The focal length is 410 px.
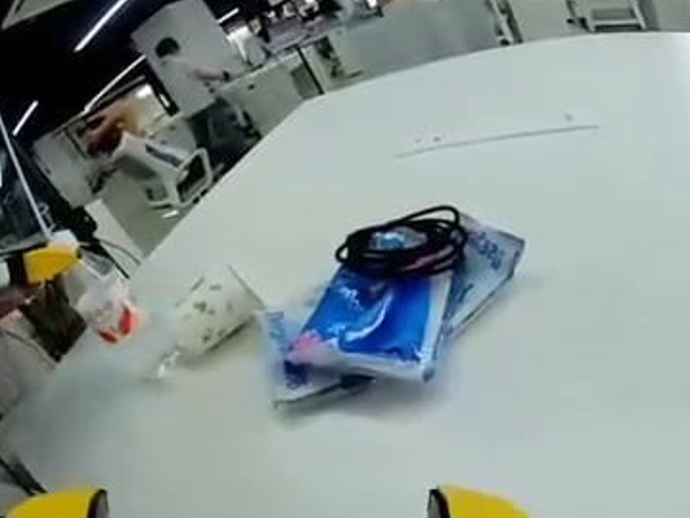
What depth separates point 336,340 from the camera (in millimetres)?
248

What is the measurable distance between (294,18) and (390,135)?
3408 mm

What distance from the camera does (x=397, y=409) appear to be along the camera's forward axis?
9.57 inches

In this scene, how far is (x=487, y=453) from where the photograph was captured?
195 millimetres

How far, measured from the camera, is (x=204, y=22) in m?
4.38

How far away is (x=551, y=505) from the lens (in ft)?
0.52

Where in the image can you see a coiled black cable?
(401, 242)

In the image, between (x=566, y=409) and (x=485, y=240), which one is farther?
(x=485, y=240)

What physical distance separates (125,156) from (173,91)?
1.66m

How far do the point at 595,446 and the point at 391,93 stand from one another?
33.21 inches

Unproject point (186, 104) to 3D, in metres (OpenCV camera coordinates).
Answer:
(-1.487, -1.591, 3.625)

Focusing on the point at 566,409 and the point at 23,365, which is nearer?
the point at 566,409

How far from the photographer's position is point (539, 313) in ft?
0.85

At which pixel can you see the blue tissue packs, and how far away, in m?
(391,315), 0.282 m

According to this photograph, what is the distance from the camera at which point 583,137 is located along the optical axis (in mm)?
415

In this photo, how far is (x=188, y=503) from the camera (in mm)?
231

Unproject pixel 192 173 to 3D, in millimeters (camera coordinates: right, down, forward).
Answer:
(-991, -594, 2538)

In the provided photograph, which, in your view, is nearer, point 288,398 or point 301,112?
point 288,398

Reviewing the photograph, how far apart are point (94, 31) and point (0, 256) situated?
5.21 meters
